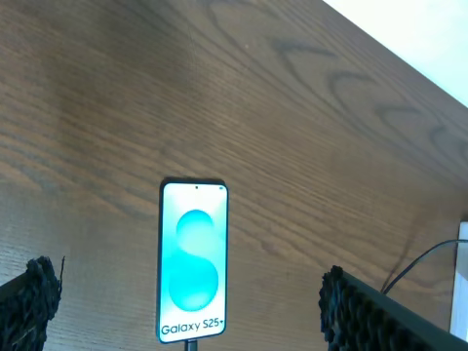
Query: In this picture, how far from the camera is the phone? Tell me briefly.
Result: It's 319 millimeters away.
